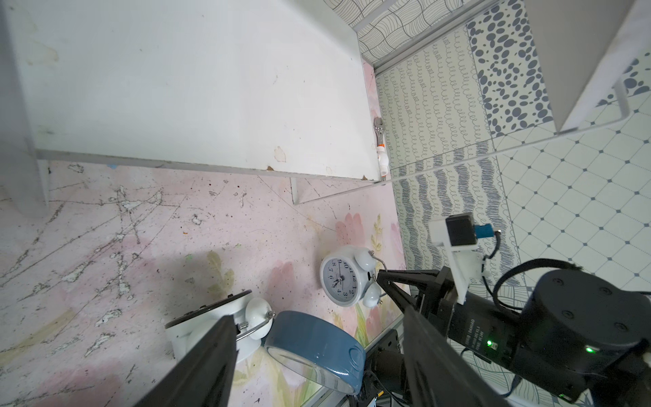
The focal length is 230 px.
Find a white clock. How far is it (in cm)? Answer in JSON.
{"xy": [349, 283], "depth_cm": 35.7}
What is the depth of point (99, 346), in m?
0.20
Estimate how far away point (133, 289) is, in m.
0.22
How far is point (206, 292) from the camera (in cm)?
26.9
